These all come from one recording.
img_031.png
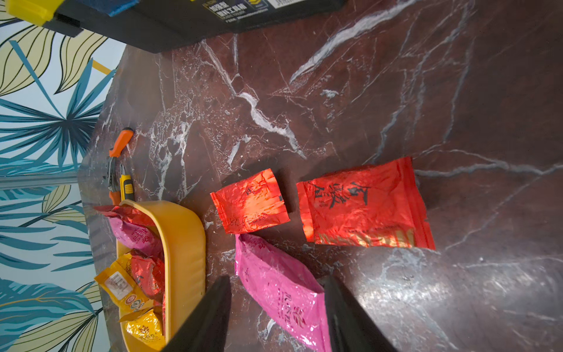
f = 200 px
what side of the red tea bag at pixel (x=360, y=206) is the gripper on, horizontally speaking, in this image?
Left
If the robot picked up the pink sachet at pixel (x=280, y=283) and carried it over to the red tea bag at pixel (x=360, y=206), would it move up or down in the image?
Up
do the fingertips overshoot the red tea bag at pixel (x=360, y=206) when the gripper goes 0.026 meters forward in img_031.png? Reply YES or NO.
NO
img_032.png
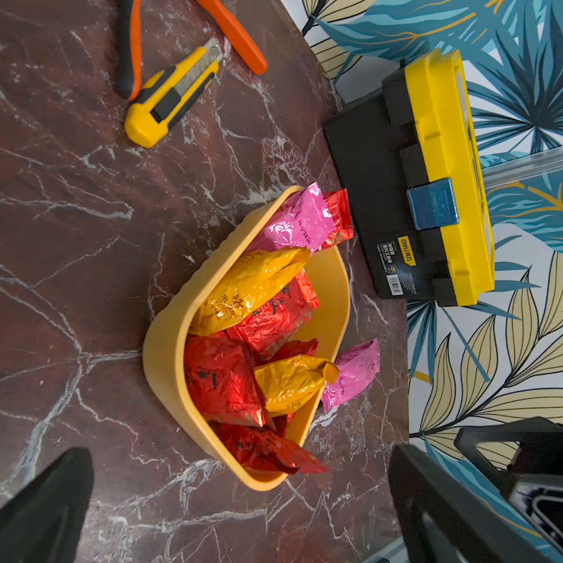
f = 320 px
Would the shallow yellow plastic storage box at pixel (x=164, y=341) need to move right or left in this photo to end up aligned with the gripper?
Right
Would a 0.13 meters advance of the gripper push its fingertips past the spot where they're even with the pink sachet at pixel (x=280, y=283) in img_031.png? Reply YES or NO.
YES
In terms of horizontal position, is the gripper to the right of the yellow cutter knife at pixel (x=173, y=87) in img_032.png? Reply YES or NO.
YES
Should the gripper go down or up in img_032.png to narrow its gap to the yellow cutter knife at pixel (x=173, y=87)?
Up
